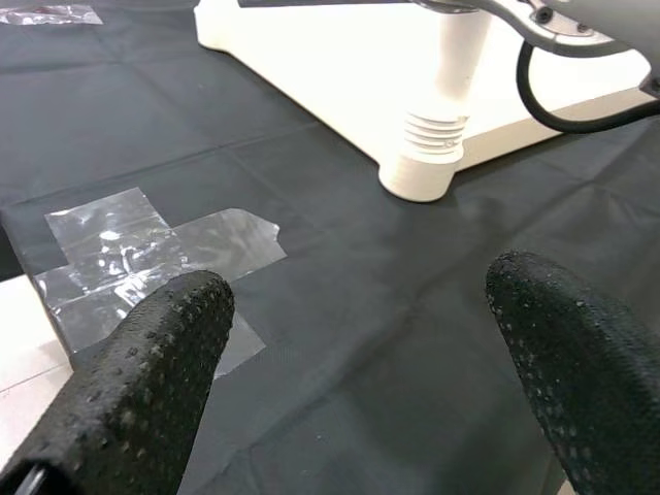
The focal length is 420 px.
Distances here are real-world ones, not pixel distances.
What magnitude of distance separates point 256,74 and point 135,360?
38.9 centimetres

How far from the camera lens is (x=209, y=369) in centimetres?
8.6

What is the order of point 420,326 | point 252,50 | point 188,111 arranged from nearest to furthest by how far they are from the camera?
point 420,326
point 188,111
point 252,50

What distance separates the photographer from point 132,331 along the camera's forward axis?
0.228ft

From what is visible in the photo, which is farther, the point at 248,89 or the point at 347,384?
the point at 248,89

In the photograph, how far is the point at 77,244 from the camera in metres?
0.21

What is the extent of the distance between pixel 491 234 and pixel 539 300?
0.623 feet

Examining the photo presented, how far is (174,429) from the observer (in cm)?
6.9

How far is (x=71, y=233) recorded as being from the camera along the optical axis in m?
0.21

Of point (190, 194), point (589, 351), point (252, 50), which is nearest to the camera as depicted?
point (589, 351)

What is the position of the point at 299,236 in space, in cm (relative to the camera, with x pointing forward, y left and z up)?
(23.5, 1.9, 0.7)

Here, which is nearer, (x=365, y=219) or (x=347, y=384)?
(x=347, y=384)

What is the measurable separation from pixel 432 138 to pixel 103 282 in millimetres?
195

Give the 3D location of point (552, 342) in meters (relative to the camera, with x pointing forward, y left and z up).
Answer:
(0.076, -0.040, -0.017)

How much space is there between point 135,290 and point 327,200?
12.3 cm

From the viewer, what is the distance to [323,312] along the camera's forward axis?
0.20 meters

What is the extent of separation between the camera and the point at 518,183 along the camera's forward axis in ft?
1.02

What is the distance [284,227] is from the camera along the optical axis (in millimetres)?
240

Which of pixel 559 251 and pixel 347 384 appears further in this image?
pixel 559 251

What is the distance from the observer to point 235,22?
0.41m

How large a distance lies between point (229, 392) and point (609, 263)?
9.13 inches

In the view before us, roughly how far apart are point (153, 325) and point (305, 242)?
0.16 metres

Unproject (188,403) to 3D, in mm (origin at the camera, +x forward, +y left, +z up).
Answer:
(74, 26, -28)
